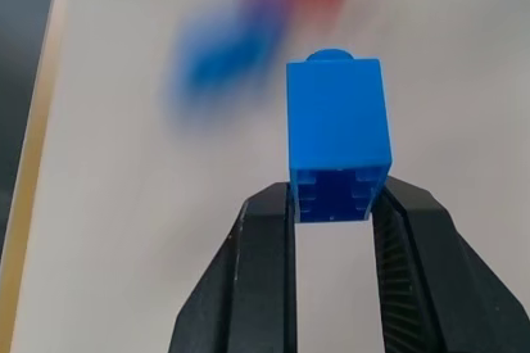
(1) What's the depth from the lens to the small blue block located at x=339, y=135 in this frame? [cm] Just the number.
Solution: 8.6
